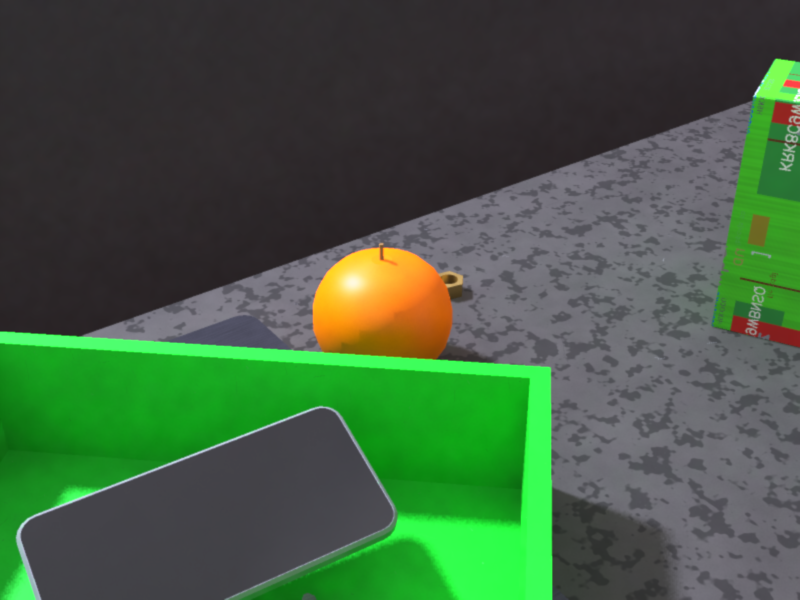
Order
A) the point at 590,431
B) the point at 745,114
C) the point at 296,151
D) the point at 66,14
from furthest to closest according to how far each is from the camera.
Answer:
1. the point at 296,151
2. the point at 745,114
3. the point at 66,14
4. the point at 590,431

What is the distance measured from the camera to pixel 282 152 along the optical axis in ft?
3.409

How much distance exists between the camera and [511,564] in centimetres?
49.6

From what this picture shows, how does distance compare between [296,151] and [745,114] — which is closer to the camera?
[745,114]

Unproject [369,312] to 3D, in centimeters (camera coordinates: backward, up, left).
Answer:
(-57.8, -0.7, 1.7)

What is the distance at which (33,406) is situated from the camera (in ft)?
1.807

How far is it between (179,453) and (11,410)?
0.092m

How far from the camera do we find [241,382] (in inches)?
20.68

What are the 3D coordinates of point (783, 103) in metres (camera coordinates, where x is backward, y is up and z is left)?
(-0.586, 0.111, -0.217)

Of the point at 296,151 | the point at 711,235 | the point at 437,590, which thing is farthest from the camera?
the point at 296,151

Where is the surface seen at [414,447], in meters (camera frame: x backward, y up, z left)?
(-0.534, -0.076, -0.007)

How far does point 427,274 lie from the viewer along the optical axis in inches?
23.55

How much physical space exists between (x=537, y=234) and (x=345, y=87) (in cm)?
35.3

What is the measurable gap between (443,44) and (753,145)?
55.4 centimetres

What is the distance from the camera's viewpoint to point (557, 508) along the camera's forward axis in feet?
1.751

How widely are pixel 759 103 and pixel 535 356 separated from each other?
199 mm

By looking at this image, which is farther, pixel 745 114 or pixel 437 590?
pixel 745 114

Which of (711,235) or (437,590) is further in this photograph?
(711,235)

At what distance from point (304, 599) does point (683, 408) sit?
25.6cm

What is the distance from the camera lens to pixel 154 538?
446mm

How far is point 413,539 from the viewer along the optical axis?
511 mm

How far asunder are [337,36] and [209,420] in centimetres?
57.7

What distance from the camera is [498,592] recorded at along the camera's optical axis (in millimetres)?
482
